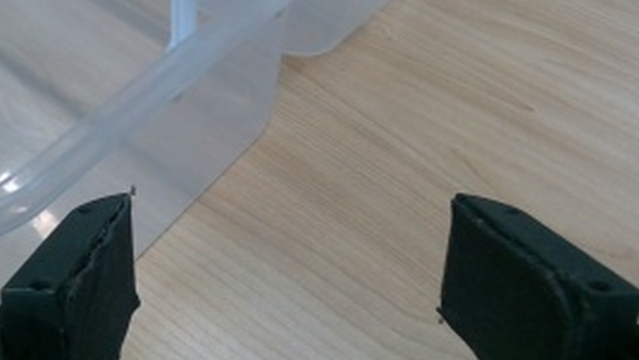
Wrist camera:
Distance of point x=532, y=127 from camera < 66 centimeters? yes
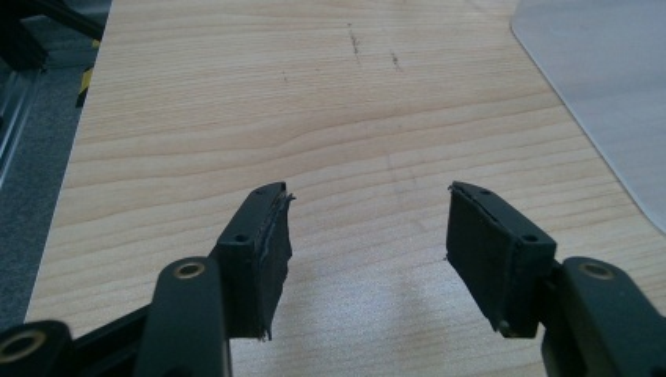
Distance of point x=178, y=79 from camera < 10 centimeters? no
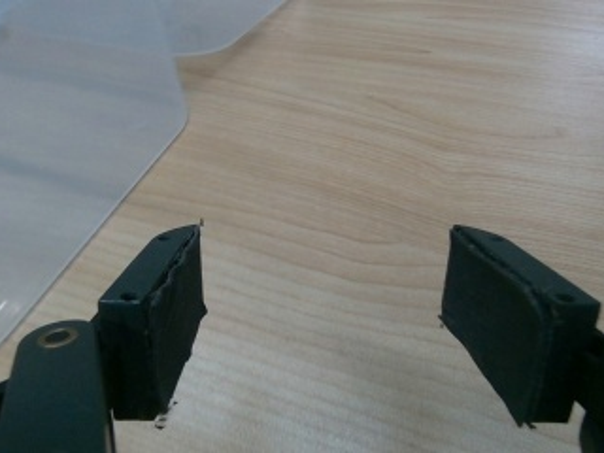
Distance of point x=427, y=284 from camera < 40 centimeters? yes
